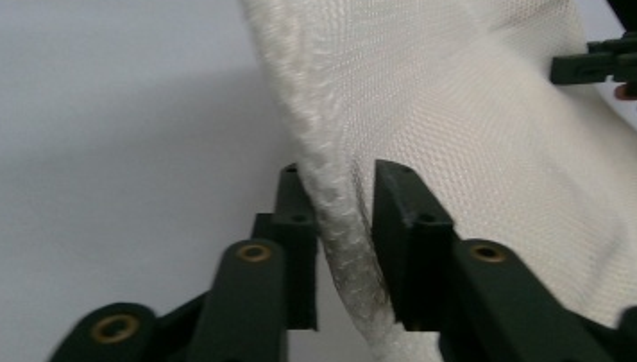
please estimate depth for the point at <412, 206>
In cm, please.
About 8 cm
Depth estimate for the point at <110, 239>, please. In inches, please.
About 5 in
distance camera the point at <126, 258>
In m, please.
About 0.14 m
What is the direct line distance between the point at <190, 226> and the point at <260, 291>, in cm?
About 10 cm
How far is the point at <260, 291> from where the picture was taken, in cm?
About 6 cm
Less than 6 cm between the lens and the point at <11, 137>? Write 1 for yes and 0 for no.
0
